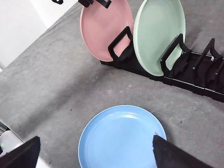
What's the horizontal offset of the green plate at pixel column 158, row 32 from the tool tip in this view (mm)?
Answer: Right 157 millimeters.
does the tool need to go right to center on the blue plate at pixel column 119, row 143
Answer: Yes.
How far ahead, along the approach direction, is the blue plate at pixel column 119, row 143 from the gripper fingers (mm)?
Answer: 257 millimeters.
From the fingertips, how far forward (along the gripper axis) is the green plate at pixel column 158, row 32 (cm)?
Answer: 38.9 centimeters.
